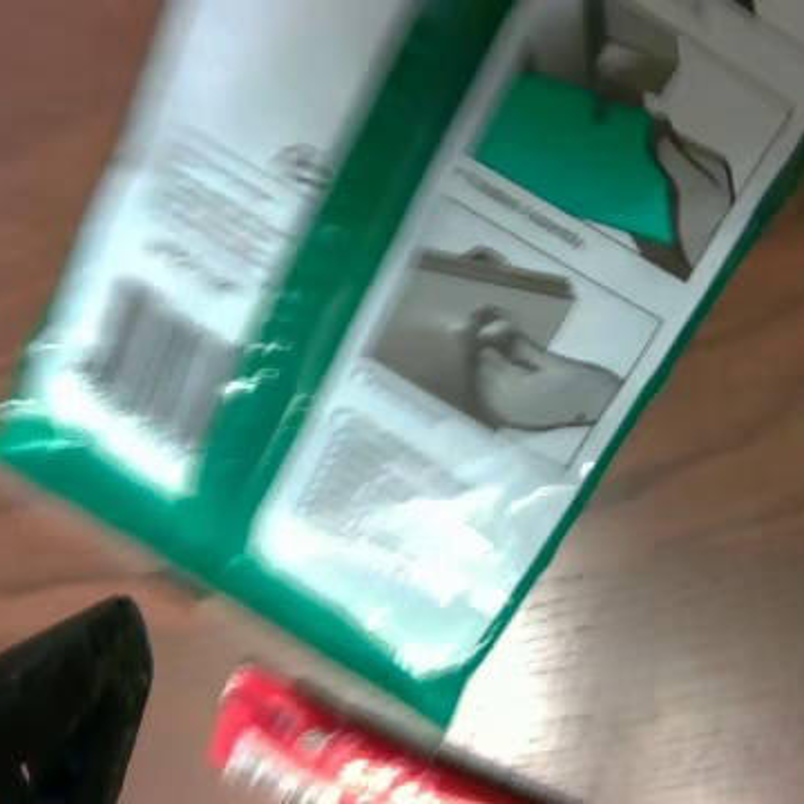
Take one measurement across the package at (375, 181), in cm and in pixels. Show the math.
True size ≈ 13.0 cm
Edge pixels: (161, 45), (668, 368)
Apparent size = √((668 - 161)² + (368 - 45)²) = 601 px
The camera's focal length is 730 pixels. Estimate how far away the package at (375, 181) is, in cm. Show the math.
Depth = focal length · true size / apparent size = 730 · 13.0 / 601 = 15.8 cm
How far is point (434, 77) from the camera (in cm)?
14.5
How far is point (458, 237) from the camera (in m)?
0.150
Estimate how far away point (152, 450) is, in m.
0.176
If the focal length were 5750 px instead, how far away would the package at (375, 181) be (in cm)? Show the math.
Depth = focal length · true size / apparent size = 5750 · 13.0 / 601 = 124.4 cm
